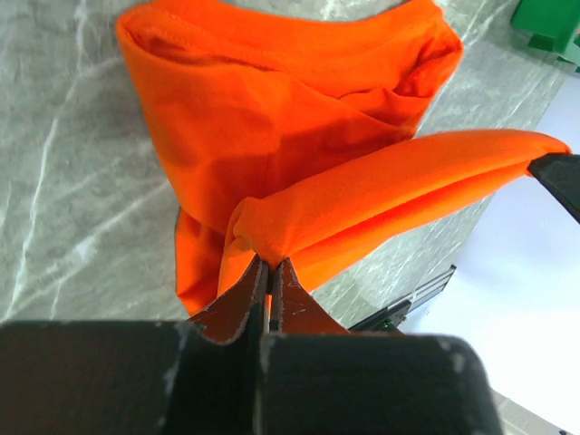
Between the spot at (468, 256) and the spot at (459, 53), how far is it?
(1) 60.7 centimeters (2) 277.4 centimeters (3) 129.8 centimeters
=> (1) 60.7 centimeters
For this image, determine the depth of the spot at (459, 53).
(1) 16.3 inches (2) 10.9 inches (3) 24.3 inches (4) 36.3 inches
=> (2) 10.9 inches
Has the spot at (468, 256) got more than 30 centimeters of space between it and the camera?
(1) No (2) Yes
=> (2) Yes
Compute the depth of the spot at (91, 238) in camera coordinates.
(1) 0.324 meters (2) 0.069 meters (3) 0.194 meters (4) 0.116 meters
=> (3) 0.194 meters
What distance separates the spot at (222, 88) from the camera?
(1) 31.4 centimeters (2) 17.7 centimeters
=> (2) 17.7 centimeters
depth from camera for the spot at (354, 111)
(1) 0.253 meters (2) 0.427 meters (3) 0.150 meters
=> (1) 0.253 meters
